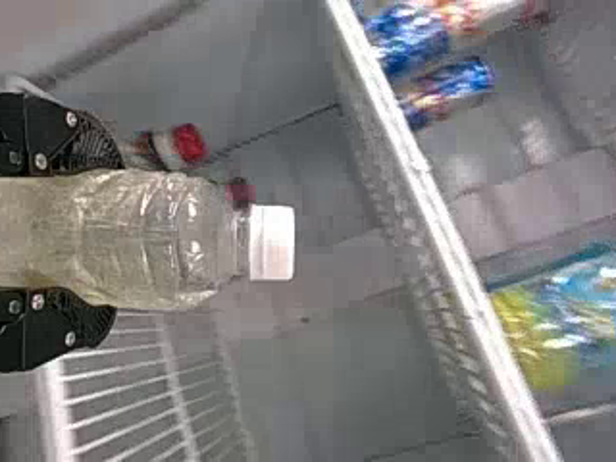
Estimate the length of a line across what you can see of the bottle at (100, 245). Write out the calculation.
True size ≈ 4.8 cm
Opposite edges: (100, 170), (100, 303)
Size in the image = 303 - 170 = 133 px
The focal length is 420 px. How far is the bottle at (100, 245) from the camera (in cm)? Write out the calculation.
Distance from the camera = focal length * true size / size in the image = 420 * 4.8 / 133 = 15.2 cm
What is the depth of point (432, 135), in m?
0.599
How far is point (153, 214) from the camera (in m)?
0.147
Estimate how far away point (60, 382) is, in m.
0.297
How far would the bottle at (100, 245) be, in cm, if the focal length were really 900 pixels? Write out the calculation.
Distance from the camera = focal length * true size / size in the image = 900 * 4.8 / 133 = 32.5 cm
